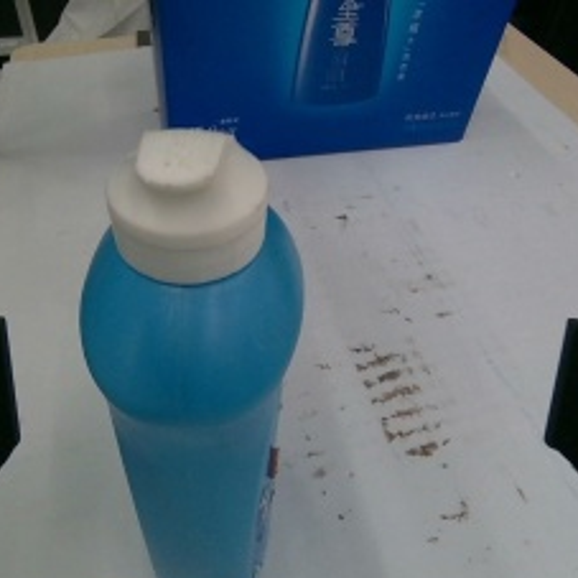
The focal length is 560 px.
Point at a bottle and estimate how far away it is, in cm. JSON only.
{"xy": [197, 383], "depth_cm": 11.1}
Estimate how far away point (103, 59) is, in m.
0.564
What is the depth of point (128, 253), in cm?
10.9
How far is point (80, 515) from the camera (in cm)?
25.6
